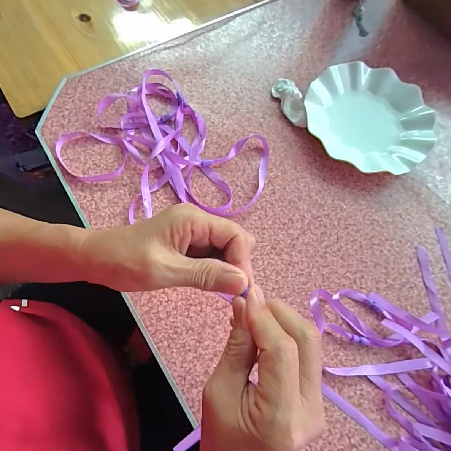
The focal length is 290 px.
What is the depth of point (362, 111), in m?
0.404
